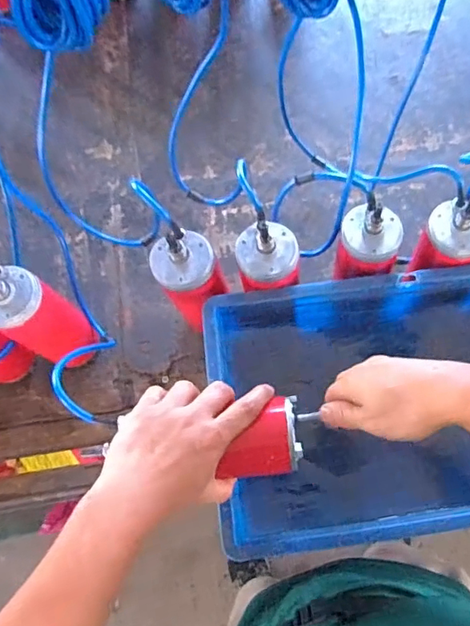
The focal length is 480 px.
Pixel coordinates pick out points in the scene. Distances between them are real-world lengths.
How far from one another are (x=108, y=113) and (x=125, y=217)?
0.195m

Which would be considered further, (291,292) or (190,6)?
(291,292)

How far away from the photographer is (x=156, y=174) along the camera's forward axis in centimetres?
82.8

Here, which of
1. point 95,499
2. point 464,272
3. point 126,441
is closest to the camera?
point 95,499

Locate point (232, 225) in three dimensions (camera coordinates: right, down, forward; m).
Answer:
(0.003, -0.132, 0.783)

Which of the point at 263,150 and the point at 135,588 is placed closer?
the point at 263,150

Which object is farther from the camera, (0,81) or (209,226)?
(0,81)

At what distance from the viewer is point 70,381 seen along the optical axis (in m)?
0.712

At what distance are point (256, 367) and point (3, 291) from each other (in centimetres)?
29.8

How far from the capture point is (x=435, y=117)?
812 mm

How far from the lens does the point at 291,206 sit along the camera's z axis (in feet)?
2.623

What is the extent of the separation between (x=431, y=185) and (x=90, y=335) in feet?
1.881

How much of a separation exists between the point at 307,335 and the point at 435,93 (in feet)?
1.798

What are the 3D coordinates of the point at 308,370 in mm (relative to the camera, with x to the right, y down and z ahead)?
(100, 77, 623)

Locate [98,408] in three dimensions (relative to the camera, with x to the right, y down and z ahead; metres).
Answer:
(-0.186, 0.138, 0.700)

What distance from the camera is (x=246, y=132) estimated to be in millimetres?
846

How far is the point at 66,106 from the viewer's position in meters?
0.914

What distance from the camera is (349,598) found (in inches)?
16.55

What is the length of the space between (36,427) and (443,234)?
1.973ft

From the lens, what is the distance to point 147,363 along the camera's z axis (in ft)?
2.374

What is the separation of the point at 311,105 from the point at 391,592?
77.1 cm

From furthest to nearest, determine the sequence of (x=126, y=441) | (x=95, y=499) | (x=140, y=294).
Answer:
(x=140, y=294) → (x=126, y=441) → (x=95, y=499)

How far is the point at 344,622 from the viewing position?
372mm
